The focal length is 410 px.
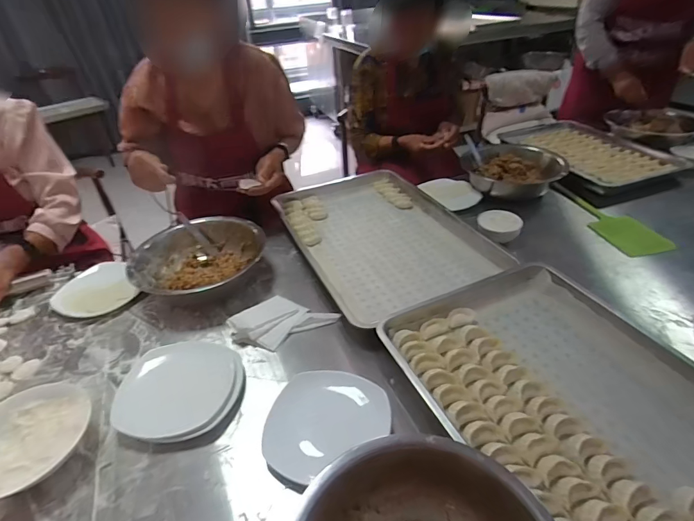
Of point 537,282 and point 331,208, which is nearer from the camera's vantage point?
point 537,282

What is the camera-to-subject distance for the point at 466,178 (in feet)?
3.932

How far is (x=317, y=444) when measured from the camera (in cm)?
58.3

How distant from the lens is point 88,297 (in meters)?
0.876

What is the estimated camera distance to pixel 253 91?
104.8cm

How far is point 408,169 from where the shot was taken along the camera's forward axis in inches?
57.69

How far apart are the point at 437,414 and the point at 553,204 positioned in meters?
0.842

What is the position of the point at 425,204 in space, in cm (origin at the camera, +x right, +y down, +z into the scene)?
(21.3, -15.2, 110.2)

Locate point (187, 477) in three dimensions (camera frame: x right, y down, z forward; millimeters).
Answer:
(-221, 301, 564)

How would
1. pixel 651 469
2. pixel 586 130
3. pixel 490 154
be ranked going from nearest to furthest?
1. pixel 651 469
2. pixel 490 154
3. pixel 586 130

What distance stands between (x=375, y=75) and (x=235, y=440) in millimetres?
1206

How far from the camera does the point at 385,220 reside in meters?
1.098

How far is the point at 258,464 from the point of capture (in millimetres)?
572

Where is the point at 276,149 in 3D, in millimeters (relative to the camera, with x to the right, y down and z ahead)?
(-186, -293, 1076)

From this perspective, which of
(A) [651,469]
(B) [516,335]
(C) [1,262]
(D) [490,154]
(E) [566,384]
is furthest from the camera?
(D) [490,154]

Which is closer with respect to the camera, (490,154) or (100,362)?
(100,362)

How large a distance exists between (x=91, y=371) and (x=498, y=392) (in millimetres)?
692

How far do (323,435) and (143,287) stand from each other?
470 millimetres

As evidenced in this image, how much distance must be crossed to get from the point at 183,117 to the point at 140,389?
71.6cm

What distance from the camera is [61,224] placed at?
101.2cm

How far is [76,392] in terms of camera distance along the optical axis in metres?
0.637

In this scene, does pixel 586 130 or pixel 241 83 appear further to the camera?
pixel 586 130

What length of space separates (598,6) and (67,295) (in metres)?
1.815
